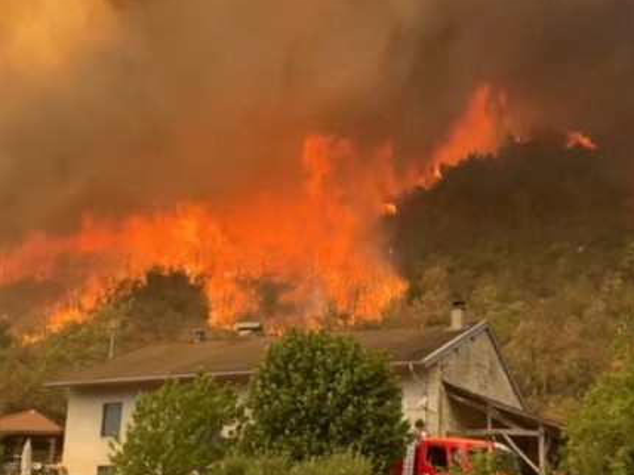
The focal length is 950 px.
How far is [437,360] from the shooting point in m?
34.3

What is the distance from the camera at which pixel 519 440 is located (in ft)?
126

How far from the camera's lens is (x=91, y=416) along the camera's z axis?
38231 millimetres

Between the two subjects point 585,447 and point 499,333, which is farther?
point 499,333

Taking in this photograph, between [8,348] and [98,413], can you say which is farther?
[8,348]

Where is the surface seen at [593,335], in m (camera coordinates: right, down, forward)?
(19.78, 7.07, 69.04)

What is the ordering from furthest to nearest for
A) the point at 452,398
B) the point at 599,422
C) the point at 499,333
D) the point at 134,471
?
the point at 499,333, the point at 452,398, the point at 134,471, the point at 599,422

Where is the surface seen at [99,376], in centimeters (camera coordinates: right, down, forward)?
(-882, 567, 3830)

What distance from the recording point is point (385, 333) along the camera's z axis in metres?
40.5

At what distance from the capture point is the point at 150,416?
27.7 metres

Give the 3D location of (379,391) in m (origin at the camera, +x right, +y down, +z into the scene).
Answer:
(1.80, 4.46, 27.45)

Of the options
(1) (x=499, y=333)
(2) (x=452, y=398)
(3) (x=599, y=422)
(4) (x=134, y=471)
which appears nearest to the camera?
(3) (x=599, y=422)

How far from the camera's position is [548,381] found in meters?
64.5

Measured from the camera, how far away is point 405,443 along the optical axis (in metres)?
27.4

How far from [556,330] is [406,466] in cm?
4280

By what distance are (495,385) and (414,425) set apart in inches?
323

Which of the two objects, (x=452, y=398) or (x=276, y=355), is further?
(x=452, y=398)

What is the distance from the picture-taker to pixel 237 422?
27.8 meters

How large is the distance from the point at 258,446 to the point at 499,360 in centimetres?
1659

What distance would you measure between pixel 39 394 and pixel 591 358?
3722 cm

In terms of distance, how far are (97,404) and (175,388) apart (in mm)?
11172

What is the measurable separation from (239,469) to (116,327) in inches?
2161

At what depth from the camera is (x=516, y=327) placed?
224 feet
